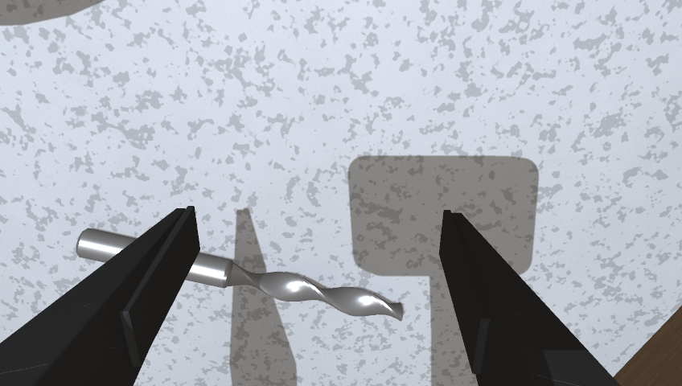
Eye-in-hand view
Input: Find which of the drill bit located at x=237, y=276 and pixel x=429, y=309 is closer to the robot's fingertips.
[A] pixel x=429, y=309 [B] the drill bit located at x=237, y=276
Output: [B]
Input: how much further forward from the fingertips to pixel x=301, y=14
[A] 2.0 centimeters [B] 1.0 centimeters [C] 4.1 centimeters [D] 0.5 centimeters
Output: [C]
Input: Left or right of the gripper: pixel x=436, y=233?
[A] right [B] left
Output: [A]
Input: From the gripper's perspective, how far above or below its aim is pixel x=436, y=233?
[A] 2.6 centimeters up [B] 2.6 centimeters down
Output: [B]
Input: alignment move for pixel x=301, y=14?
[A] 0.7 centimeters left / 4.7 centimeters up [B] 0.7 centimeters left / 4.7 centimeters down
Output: [A]
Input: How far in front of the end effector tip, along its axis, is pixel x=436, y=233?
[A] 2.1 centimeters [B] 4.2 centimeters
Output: [B]
